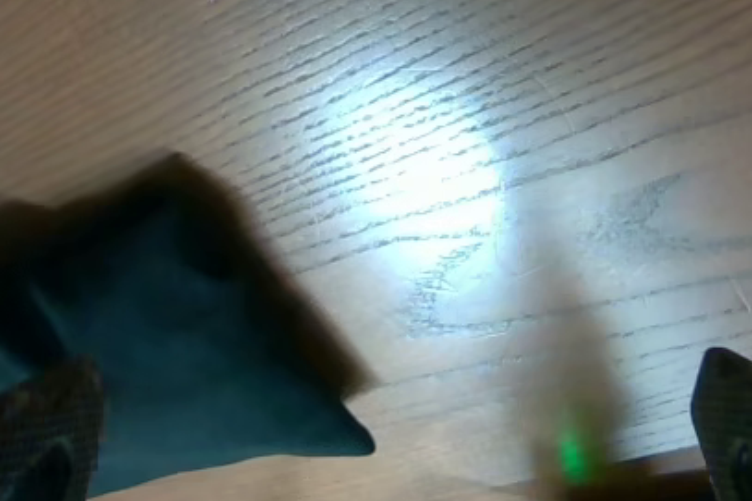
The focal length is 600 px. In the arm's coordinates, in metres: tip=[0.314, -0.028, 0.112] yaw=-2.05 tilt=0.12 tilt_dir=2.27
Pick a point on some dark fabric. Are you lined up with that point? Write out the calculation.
Dark fabric: at (137, 296)
Going straight down, the gripper lands at: (412, 93)
Offset right in the picture ≈ -0.099 m
Offset up in the picture ≈ -0.073 m
Picture right, in the arm's axes = (cos(yaw), sin(yaw)) = (cos(-2.05), sin(-2.05)) = (-0.461, -0.887)
Picture up, in the arm's axes = (-sin(yaw), cos(yaw)) = (0.887, -0.461)
Move = offset right · picture right + offset up · picture up = -0.099 · (-0.461, -0.887) + (-0.073) · (0.887, -0.461) = (-0.019, 0.121) m
Target = tip + move = (0.314, -0.028) + (-0.019, 0.121) = (0.295, 0.093) m
Length of the move = √((-0.019)² + 0.121²) = 0.122 m
Lined up (within 0.02 m)? 0.122 ≥ 0.02, so no
